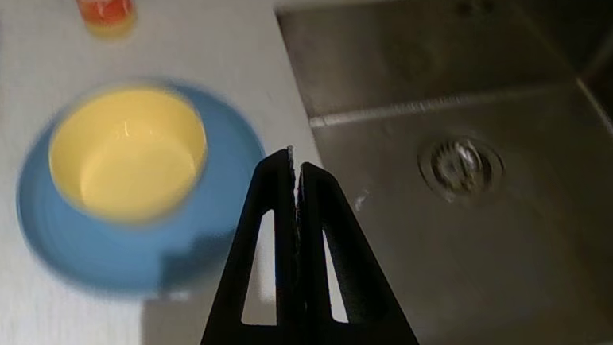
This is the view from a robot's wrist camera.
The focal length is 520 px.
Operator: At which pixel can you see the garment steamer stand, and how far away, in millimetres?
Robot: I don't see any garment steamer stand in this image.
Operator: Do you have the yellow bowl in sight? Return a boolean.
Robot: true
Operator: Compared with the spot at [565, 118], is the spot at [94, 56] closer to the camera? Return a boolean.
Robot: true
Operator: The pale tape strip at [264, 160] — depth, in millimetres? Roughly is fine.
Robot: I can't tell, because I don't see any pale tape strip.
